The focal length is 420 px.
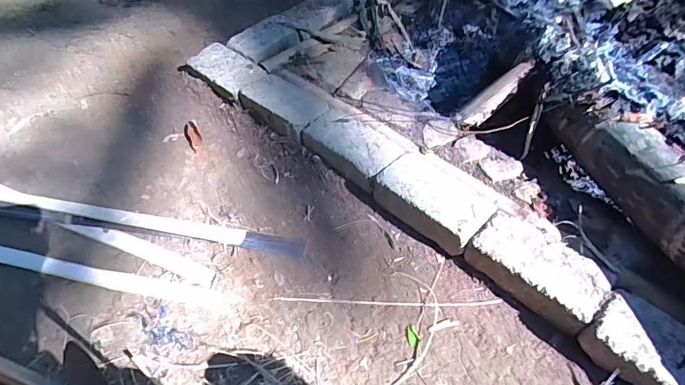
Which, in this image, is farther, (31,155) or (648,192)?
(31,155)

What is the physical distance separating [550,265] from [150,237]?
71.6cm

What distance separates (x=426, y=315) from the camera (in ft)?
2.293

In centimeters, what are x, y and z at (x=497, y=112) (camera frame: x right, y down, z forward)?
(35.2, -18.1, 95.7)

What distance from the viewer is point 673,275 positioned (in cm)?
65.6

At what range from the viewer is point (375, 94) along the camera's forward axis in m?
1.003

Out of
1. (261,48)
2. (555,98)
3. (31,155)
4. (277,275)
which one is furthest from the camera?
(261,48)

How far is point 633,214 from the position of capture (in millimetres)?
694

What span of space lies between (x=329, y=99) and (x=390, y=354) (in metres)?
0.591

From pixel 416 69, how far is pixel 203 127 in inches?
23.64

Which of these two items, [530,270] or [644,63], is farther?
[644,63]

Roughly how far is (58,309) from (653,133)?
104.6cm

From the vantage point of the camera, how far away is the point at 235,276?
2.487ft

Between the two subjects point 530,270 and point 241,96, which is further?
point 241,96

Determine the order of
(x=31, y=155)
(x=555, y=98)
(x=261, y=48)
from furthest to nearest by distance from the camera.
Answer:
(x=261, y=48) → (x=31, y=155) → (x=555, y=98)

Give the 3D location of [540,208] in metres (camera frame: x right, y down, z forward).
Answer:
(0.362, 0.029, 0.771)

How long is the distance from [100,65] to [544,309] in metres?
1.258

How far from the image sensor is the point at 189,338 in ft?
2.236

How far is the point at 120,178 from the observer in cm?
91.0

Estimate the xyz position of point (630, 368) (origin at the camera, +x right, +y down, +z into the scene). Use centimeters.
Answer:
(40.1, 24.5, 58.6)

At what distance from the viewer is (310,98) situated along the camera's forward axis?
0.965m

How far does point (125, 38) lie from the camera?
127.9 centimetres

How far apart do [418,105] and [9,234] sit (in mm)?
899
